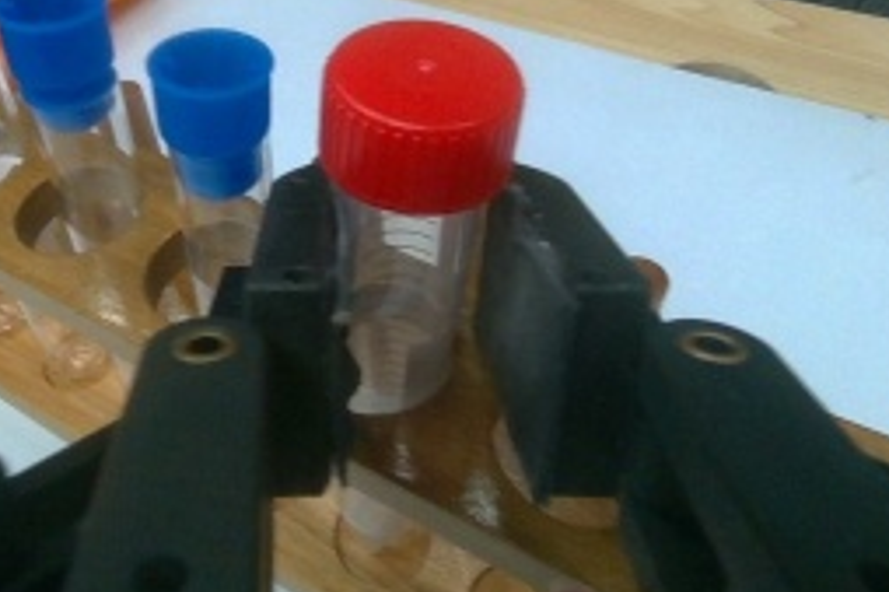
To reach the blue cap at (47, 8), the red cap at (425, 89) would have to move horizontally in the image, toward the left.
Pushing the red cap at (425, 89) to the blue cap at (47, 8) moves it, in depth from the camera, farther
